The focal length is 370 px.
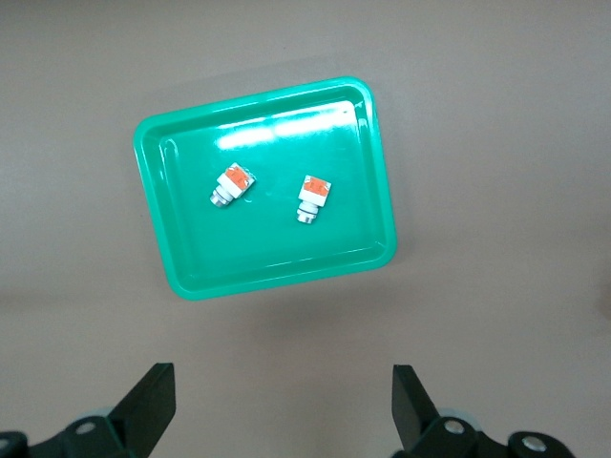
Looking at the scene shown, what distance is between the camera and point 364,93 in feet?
1.583

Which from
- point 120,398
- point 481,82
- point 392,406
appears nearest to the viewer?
point 392,406

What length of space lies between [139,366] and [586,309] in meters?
0.692

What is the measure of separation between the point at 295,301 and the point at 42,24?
0.525 metres

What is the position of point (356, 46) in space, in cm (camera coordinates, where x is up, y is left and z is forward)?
(25.7, -6.6, 50.5)

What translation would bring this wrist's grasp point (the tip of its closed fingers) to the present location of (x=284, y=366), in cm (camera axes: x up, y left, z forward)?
(-14.6, 2.6, 41.0)

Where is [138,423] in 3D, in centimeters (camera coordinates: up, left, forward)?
(-6.1, 5.5, 11.8)

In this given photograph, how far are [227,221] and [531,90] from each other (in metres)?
0.466

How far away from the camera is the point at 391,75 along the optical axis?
0.510 meters

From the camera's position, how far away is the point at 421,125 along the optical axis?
1.703 ft

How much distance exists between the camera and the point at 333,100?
1.676ft

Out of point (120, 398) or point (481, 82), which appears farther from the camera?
point (120, 398)

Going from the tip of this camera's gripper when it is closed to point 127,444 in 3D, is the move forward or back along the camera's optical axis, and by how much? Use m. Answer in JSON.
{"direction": "back", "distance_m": 0.055}

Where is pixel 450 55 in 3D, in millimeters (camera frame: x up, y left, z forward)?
(244, -195, 505)

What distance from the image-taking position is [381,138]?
0.496 m

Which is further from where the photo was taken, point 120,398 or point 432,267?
point 120,398

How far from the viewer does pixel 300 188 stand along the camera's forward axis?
0.533 m

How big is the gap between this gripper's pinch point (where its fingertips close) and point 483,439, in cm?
8.5

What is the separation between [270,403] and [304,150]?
395 mm

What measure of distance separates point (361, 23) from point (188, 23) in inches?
9.32

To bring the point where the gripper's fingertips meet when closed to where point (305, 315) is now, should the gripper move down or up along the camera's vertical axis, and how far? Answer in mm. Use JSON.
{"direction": "down", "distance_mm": 62}

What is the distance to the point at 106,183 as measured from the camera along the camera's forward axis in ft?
1.767

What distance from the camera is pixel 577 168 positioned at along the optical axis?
52.3 cm

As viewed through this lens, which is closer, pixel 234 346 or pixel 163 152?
pixel 163 152

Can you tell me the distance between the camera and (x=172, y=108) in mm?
521

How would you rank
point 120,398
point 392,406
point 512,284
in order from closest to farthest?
point 392,406 < point 512,284 < point 120,398

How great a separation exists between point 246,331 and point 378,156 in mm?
324
